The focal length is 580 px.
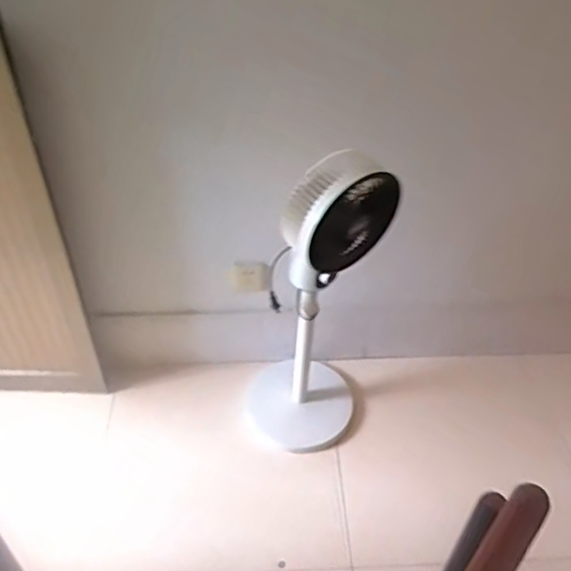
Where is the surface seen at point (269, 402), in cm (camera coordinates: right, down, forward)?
(-4.1, 31.0, 152.5)

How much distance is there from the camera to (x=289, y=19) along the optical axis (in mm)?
1459

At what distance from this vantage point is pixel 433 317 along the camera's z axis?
179.4 centimetres

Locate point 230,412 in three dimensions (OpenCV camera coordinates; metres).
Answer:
(-0.144, 0.332, 1.507)

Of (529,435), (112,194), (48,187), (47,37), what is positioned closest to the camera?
(47,37)

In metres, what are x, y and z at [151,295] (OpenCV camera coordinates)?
(-0.374, 0.028, 1.612)

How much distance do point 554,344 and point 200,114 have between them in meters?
1.36

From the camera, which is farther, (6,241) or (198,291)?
(198,291)

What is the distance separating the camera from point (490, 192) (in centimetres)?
178.2

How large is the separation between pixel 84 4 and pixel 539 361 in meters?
1.66

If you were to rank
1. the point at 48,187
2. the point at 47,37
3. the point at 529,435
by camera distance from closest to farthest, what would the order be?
the point at 47,37
the point at 48,187
the point at 529,435

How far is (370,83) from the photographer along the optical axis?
1.62 m

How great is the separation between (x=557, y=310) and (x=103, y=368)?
1450mm

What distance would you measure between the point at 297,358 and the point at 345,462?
288 millimetres

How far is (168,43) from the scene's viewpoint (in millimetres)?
1329

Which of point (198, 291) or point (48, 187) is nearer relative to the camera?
point (48, 187)

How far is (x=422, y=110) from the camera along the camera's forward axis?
1.68m

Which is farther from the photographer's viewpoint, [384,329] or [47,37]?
[384,329]

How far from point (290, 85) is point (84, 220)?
2.132ft

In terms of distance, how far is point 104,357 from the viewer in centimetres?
161.2

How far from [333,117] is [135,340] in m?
0.85

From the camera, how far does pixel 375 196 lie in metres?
1.05

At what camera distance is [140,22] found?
1.26 meters
